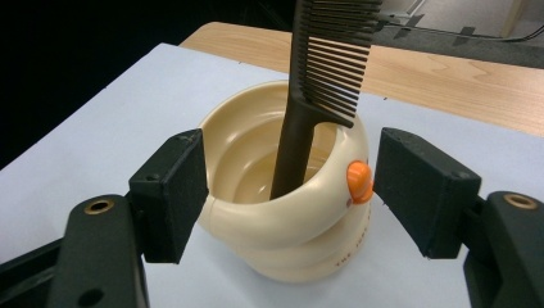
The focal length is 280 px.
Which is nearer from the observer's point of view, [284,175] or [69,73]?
[284,175]

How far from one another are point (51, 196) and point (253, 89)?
0.976 ft

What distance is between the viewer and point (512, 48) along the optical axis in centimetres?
114.2

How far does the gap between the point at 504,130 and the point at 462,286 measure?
12.9 cm

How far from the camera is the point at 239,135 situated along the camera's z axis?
0.185 m

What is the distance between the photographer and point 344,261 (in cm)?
17.2

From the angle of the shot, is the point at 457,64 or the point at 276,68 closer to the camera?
the point at 457,64

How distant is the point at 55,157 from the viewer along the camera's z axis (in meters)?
0.366

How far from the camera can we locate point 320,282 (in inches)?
7.42

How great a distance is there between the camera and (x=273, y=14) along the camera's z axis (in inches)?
52.03

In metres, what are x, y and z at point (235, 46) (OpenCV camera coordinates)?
(-0.057, -0.170, 0.443)

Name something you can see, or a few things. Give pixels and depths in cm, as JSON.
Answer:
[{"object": "cup", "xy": [289, 225], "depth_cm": 12.3}, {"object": "small orange knob", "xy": [358, 181], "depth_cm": 12.3}]

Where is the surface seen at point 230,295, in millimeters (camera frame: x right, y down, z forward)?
(-30, 102, 199)

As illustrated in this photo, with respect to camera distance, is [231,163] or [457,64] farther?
[457,64]

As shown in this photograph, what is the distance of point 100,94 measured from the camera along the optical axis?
43.3 centimetres

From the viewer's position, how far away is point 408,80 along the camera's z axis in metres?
0.302

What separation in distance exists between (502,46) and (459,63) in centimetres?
121.0

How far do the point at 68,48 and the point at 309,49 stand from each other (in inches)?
34.33
